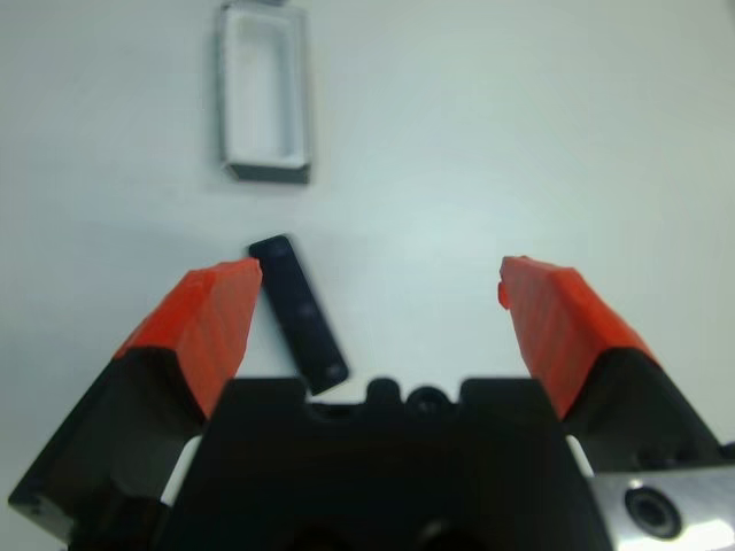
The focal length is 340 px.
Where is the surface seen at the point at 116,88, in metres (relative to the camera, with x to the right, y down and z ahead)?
(-0.143, -0.114, 0.184)

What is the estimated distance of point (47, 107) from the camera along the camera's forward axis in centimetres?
17.4

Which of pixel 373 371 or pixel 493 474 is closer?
pixel 493 474

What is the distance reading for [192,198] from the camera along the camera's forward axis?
0.611 ft

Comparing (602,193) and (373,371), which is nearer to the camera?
(373,371)

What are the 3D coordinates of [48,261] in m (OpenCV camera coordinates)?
(-0.162, -0.018, 0.166)

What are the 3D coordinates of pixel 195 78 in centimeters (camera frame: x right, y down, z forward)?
(-10.5, -12.5, 19.5)

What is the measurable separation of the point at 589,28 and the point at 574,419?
13.65 inches

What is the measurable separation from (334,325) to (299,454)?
0.147 metres

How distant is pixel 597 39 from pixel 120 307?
398 millimetres

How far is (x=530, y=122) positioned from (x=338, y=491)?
281 millimetres

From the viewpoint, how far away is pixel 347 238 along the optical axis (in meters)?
0.204

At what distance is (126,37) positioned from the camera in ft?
0.617

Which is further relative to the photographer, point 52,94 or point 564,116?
point 564,116

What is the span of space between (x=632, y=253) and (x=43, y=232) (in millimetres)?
373

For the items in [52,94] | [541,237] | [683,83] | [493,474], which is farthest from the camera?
[683,83]

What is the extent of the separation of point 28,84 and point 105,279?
0.377ft

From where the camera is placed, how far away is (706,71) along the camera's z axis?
1.030 ft

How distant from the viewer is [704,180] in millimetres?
293

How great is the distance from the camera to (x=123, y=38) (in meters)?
0.188

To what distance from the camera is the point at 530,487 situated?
4.6 centimetres

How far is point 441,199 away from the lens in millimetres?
223

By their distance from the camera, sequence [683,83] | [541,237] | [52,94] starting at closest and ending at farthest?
[52,94]
[541,237]
[683,83]
